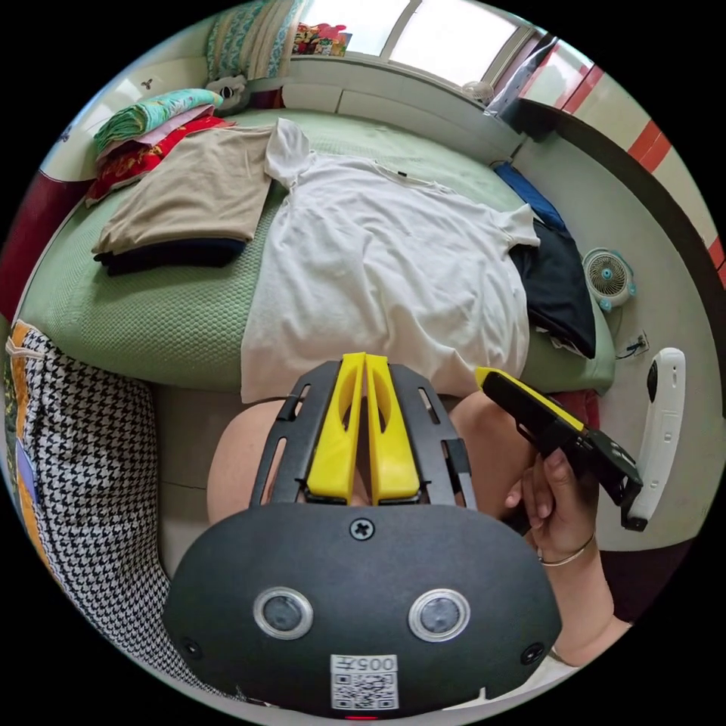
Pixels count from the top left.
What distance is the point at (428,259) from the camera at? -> 34.1cm
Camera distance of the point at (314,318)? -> 26.3cm
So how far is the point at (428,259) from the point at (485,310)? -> 13.6cm
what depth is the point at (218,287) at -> 24.4cm
